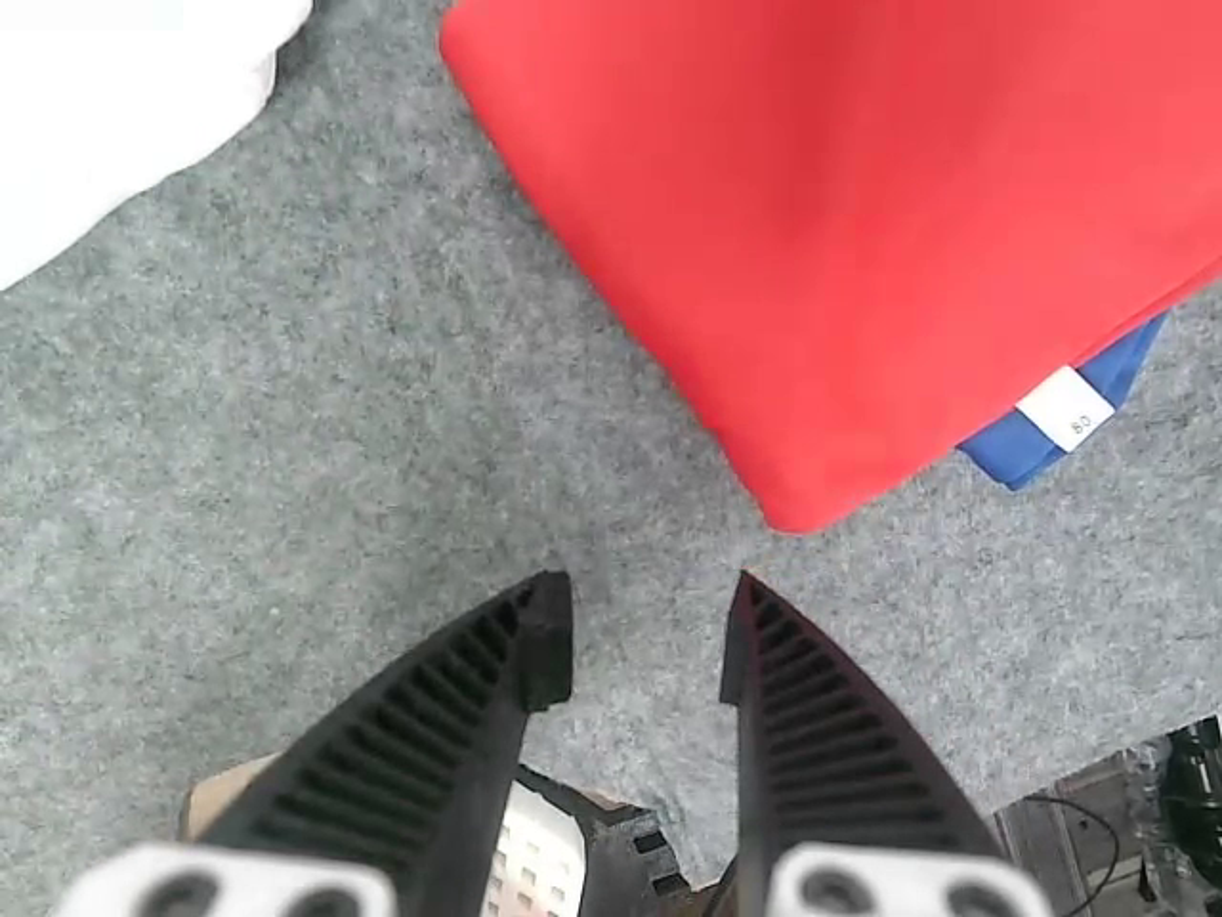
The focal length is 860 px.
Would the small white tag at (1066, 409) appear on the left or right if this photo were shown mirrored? left
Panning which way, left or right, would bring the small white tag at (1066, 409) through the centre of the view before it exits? right
